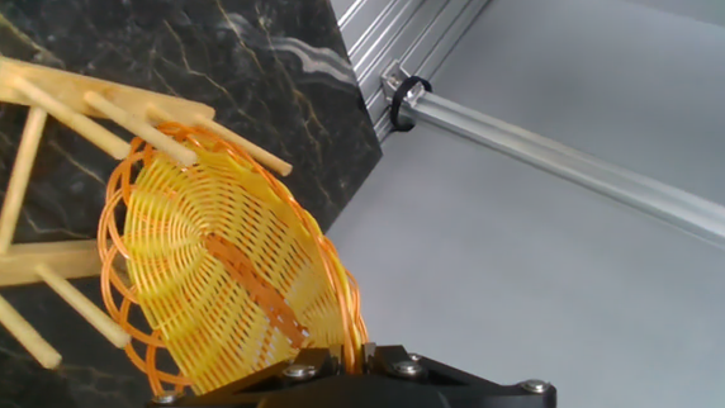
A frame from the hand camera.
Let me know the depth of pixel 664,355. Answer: 70.5 cm.
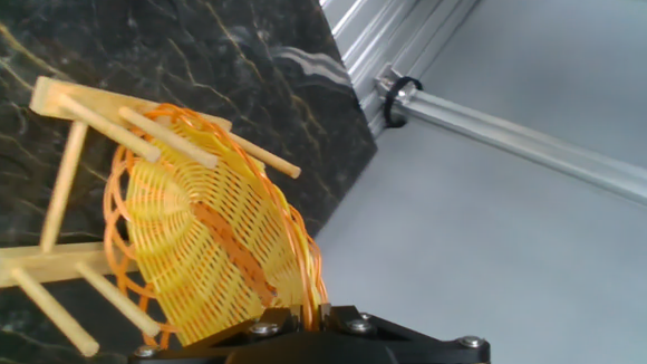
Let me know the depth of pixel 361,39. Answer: 57.5 cm.
